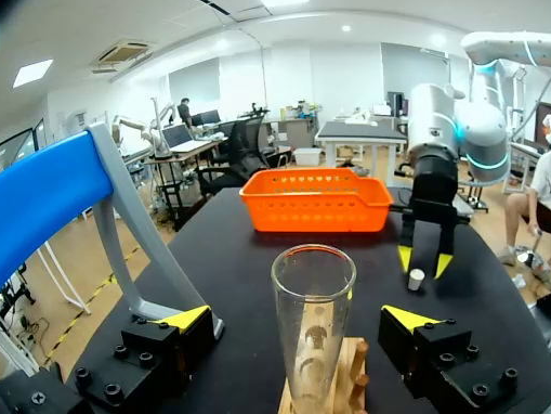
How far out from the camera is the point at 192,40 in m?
3.095

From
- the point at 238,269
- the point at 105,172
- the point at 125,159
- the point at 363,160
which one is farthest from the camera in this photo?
the point at 363,160

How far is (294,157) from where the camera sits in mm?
3681

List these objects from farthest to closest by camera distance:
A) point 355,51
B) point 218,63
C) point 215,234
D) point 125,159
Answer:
1. point 218,63
2. point 355,51
3. point 125,159
4. point 215,234

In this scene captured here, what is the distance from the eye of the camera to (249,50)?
4444 mm

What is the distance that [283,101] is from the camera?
185.17 inches

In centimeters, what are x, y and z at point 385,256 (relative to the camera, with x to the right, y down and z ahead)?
(18.7, 8.2, 35.3)

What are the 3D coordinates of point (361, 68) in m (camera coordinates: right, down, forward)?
(1.762, -3.048, 4.090)

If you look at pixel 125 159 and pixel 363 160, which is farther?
pixel 363 160

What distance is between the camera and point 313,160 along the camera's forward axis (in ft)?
11.909

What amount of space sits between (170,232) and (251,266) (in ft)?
6.786

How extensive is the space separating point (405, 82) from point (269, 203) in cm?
538.7

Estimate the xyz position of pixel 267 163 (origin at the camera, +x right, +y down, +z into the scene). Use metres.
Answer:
(-0.069, -0.385, 1.997)

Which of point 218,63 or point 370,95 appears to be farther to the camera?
point 218,63

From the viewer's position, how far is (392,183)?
1734 mm

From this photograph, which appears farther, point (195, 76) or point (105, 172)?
point (195, 76)

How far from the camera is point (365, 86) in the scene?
4239 mm

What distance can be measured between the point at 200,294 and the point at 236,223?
0.213 m

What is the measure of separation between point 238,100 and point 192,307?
5554mm

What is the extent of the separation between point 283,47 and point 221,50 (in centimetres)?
134.3

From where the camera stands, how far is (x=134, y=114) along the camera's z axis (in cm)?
447.7

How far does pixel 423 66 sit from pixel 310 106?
120.75 inches

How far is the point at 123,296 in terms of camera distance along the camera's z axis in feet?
1.055
